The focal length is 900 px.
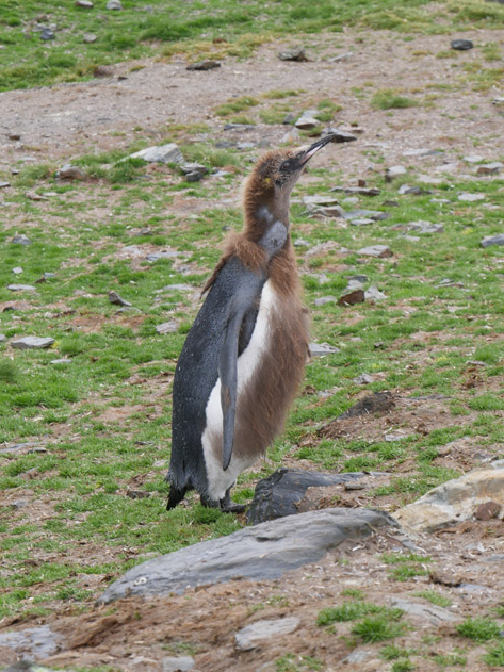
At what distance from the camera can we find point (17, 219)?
581 inches

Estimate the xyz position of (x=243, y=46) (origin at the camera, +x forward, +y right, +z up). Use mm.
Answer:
(22660, -214, 7269)

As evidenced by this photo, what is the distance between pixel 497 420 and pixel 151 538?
2.79m

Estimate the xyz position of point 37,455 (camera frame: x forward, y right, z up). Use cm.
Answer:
(767, -182, -101)

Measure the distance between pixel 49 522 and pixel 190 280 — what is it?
6.09m

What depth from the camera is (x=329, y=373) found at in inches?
349

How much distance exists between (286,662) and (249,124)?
15.9 m

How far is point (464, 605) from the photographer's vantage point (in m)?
3.76

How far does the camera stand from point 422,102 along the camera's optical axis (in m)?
18.6

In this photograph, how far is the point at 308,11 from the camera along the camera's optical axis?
82.2 ft

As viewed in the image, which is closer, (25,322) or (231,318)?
(231,318)

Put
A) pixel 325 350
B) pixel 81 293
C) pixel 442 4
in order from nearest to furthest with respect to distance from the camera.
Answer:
pixel 325 350 < pixel 81 293 < pixel 442 4

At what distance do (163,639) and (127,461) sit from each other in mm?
3680

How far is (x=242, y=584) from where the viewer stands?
4179 mm

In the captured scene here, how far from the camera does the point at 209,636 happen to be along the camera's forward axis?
12.3 feet

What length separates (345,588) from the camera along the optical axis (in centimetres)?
397

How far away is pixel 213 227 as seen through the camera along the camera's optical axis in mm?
13844

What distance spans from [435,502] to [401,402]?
99.0 inches

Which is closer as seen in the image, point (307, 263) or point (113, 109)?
point (307, 263)

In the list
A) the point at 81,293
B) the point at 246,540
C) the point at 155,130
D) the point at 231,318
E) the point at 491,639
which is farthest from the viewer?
the point at 155,130

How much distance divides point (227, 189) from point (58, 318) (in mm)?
5179

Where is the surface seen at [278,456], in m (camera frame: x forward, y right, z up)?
(7.14, 0.21, -0.95)

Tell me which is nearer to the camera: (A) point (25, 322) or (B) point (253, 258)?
(B) point (253, 258)
